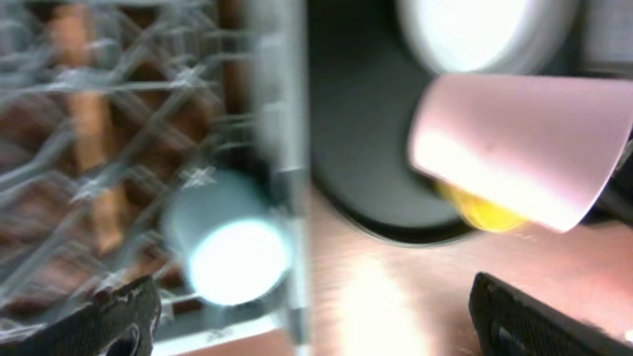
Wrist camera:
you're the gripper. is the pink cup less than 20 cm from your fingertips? Yes.
